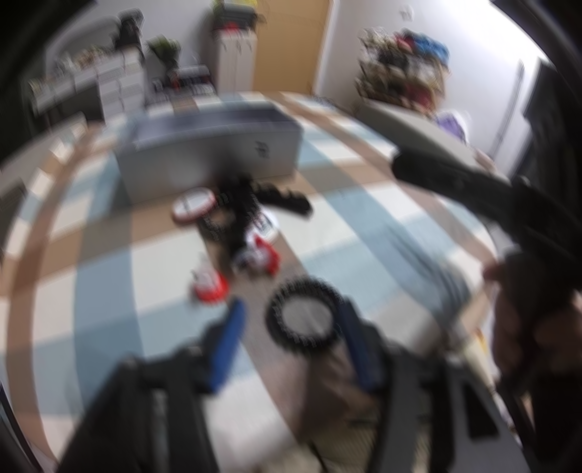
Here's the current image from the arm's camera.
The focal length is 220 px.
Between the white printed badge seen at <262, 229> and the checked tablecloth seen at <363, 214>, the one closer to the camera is the white printed badge.
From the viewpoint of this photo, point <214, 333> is 8.7 cm away.
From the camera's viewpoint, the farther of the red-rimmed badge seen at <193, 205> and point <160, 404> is the red-rimmed badge seen at <193, 205>.
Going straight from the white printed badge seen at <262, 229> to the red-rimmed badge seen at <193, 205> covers 6.9 cm.
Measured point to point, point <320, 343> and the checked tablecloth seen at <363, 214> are 14.4 cm apart.
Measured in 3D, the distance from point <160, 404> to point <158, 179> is 18.2 cm.
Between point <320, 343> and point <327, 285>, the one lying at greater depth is point <327, 285>.
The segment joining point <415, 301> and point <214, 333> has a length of 15.2 cm.
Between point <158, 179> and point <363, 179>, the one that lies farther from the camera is point <363, 179>.
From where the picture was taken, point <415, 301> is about 15.9 cm away.
